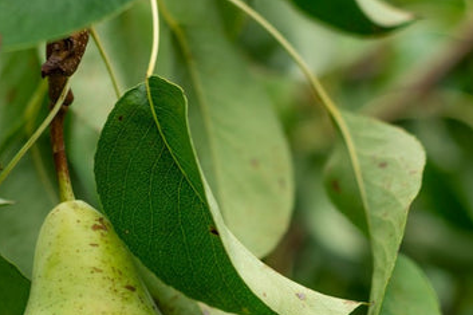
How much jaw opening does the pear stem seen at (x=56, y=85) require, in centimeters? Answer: Roughly 0.6cm.
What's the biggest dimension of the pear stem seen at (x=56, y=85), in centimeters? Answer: Roughly 4.2cm.
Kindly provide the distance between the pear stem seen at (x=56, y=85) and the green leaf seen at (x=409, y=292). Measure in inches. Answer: Roughly 4.4in.
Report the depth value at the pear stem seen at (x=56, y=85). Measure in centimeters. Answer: Roughly 44.5cm.
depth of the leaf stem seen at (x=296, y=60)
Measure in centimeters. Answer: Roughly 50.8cm.
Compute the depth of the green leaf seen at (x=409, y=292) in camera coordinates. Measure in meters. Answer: Roughly 0.471m.
